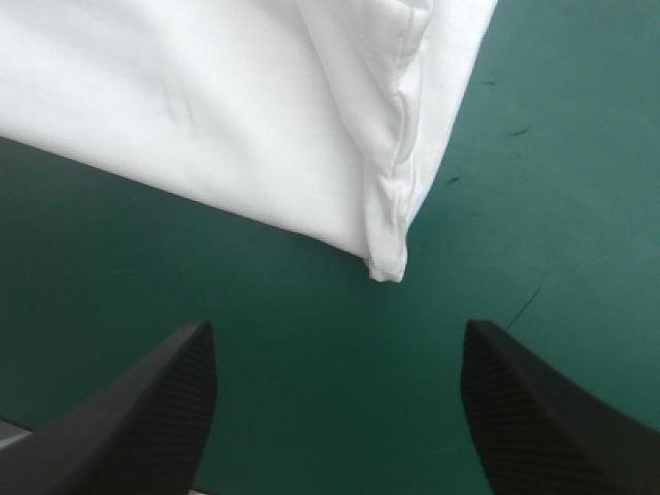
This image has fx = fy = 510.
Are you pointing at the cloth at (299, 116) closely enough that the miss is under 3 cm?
Nope
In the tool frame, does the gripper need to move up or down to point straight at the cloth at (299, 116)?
Up
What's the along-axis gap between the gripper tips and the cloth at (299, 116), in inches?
Approximately 4.5 in
